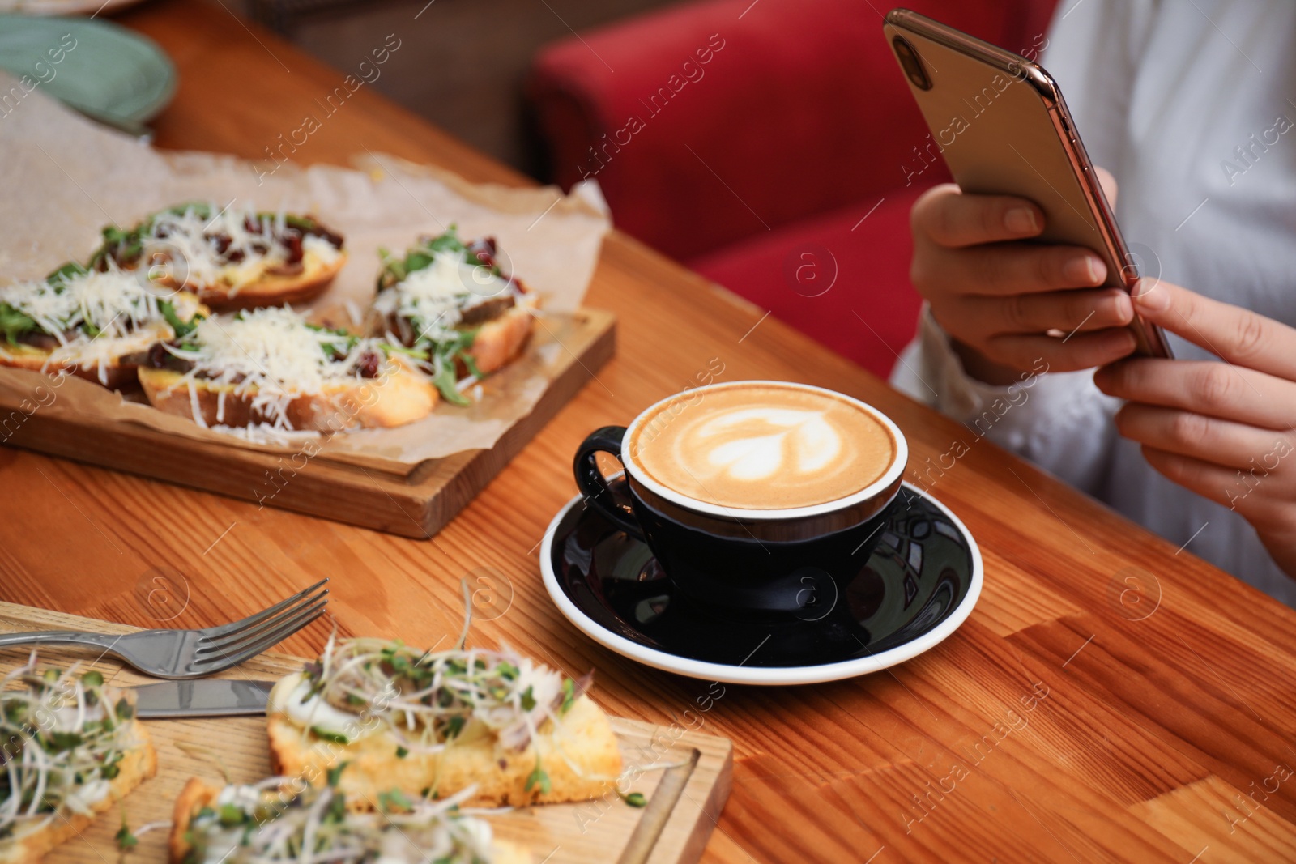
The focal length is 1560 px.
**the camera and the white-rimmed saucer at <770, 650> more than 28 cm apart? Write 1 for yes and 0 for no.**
1

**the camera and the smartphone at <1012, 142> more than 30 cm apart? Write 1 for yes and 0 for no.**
1

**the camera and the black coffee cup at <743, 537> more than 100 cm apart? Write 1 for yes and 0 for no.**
0

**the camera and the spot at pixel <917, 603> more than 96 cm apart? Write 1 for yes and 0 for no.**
0

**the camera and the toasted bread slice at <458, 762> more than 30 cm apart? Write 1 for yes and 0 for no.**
1

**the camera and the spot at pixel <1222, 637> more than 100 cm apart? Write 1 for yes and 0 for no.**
0

